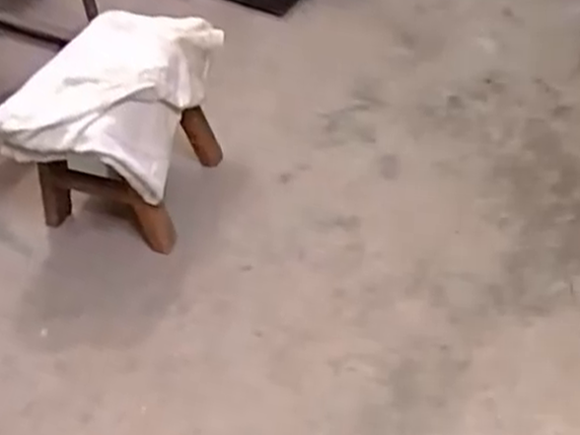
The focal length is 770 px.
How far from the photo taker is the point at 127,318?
142.2 cm

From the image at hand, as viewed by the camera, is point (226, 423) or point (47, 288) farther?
point (47, 288)

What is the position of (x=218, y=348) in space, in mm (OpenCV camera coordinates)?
(-122, 226, 1338)

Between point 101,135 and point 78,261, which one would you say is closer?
point 101,135

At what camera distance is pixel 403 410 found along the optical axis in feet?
3.979

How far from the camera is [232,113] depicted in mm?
1703

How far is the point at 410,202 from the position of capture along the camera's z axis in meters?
1.548

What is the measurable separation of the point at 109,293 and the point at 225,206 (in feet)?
0.963

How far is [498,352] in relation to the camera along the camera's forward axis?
1255 mm

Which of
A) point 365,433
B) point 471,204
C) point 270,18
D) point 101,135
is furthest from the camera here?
point 270,18

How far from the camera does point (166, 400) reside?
1265mm

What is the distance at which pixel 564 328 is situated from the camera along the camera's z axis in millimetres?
1276

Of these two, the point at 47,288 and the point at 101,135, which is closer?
the point at 101,135

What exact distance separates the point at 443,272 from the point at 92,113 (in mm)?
655

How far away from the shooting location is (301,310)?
1.393 m

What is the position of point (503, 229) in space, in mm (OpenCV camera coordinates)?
(408, 22, 1444)

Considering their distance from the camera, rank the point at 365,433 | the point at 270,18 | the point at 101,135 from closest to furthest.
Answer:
the point at 365,433, the point at 101,135, the point at 270,18

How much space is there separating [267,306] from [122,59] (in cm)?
53.0

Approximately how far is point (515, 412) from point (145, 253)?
760 mm

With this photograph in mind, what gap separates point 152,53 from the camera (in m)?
1.486

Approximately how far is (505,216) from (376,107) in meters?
0.480

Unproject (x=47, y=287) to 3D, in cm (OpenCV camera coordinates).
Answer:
(-45.6, 13.4, 150.8)

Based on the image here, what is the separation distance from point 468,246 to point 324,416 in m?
0.440
